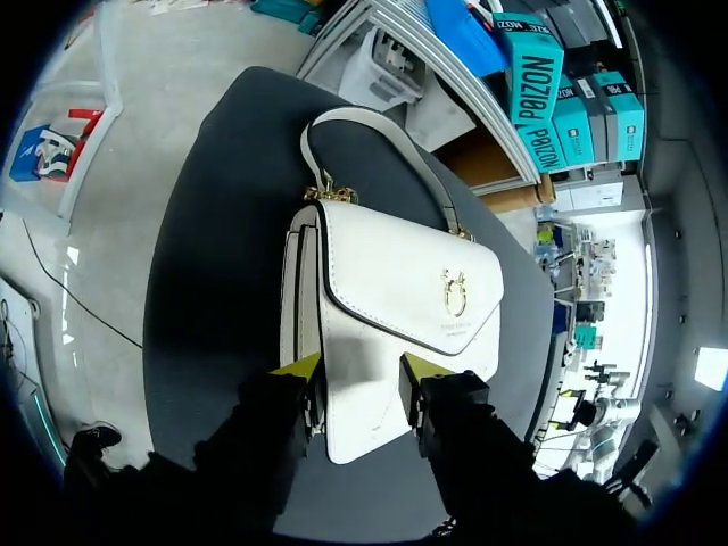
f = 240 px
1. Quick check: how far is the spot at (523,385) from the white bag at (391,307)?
65 cm.
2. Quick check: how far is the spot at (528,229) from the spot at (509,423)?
383 cm.
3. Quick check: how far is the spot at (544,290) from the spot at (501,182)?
61 cm.
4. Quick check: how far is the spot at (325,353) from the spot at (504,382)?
45 cm.
